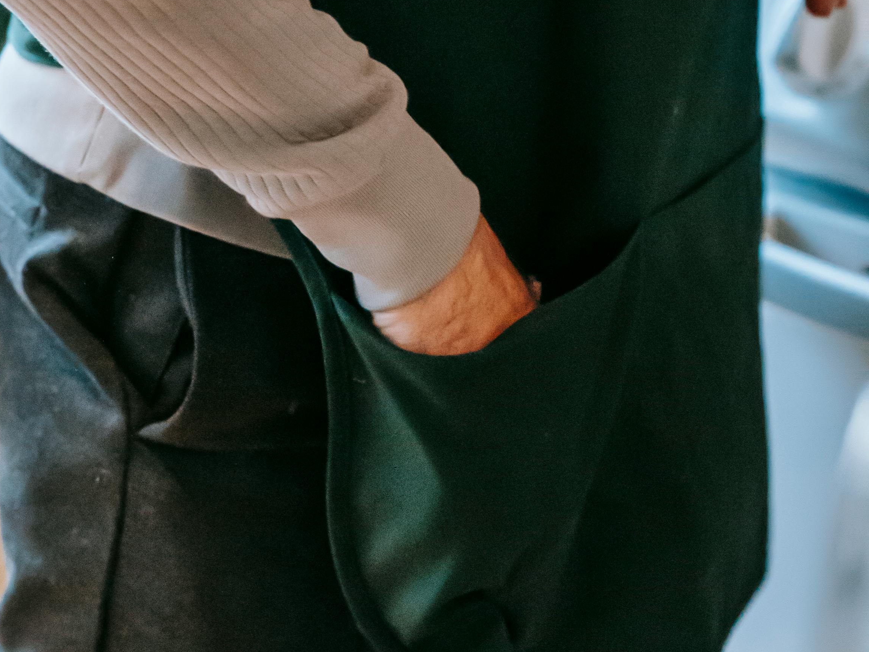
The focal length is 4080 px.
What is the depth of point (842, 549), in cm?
244.7
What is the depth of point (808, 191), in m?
2.458
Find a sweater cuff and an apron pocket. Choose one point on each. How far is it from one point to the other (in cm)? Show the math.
Sweater cuff: pixel (398, 223), depth ≈ 197.5 cm
Apron pocket: pixel (547, 455), depth ≈ 207.3 cm
Offset across the image ≈ 14.1 cm
Depth offset = 207.3 − 197.5 = 9.8 cm
Straight-line distance = √(offset across the image² + depth offset²) = √(14.1² + 9.8²) = 17.2 cm
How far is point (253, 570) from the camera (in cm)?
212.4
